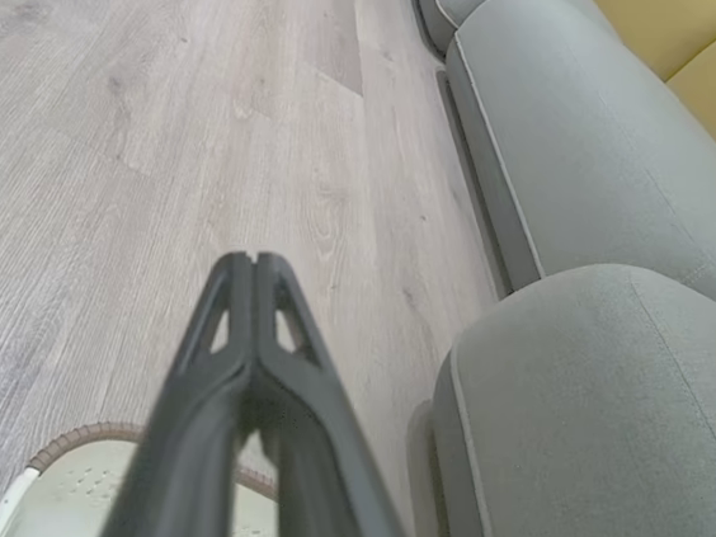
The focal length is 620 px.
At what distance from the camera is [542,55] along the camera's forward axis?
140.0 centimetres

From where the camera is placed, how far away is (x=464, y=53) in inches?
65.31

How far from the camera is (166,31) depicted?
104.3 cm

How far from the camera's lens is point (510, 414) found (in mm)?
679

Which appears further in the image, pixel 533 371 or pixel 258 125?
pixel 258 125

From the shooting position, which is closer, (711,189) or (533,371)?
(533,371)

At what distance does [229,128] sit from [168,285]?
0.366 m

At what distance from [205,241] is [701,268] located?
27.16 inches

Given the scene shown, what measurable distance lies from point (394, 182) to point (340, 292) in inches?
15.17

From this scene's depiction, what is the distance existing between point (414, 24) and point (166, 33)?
3.751 feet

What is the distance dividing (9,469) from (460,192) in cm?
107.7

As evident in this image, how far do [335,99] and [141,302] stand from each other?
75.5 centimetres

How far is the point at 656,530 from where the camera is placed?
0.529 meters

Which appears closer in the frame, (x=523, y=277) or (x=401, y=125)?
(x=523, y=277)

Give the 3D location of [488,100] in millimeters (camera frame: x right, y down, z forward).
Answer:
(301, -394, 1470)

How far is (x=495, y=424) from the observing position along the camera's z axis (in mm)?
690

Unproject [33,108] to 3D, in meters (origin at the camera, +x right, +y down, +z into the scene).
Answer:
(-0.419, -0.205, 0.739)

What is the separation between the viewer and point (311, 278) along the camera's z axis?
2.922 feet

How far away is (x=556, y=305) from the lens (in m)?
0.704

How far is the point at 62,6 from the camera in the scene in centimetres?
90.1

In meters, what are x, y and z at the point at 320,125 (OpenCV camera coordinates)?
(-0.073, -0.279, 1.187)

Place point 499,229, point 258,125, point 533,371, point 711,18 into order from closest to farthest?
point 533,371, point 258,125, point 499,229, point 711,18

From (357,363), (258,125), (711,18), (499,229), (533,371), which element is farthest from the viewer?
(711,18)
